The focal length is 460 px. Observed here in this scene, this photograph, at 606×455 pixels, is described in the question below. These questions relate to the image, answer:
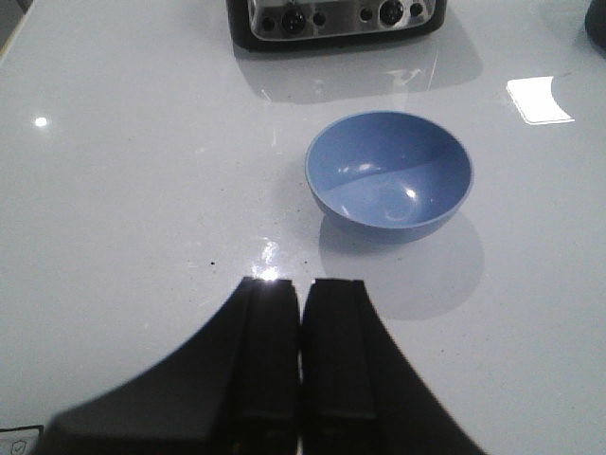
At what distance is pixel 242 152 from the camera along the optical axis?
476mm

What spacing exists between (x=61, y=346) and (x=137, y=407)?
1.096 feet

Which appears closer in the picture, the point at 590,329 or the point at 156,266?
the point at 590,329

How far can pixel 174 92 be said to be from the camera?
1.795ft

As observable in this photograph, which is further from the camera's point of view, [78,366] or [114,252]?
[114,252]

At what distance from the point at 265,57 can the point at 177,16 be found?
6.76 inches

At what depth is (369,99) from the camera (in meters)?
0.521

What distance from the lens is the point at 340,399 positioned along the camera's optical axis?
7.4 centimetres

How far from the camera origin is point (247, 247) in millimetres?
399

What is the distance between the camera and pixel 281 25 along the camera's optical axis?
1.784ft

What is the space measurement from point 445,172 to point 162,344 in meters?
0.267

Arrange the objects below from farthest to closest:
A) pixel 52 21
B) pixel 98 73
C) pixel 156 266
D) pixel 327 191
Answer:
pixel 52 21 > pixel 98 73 > pixel 327 191 > pixel 156 266

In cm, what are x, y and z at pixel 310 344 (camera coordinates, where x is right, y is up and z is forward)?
(0.1, -2.7, 9.2)

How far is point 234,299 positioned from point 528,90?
50.9 centimetres

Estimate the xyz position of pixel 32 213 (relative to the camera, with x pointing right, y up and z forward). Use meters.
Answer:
(-0.252, -0.007, 0.436)

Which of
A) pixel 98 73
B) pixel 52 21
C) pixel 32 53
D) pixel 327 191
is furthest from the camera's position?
pixel 52 21

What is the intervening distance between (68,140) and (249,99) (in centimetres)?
19.9

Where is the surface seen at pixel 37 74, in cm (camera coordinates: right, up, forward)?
(-33.2, 16.4, 58.4)

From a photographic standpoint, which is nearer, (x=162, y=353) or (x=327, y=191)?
(x=162, y=353)

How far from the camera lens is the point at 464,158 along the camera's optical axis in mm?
382

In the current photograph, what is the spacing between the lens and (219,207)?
1.411 ft

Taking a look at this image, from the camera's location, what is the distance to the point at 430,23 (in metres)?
0.563
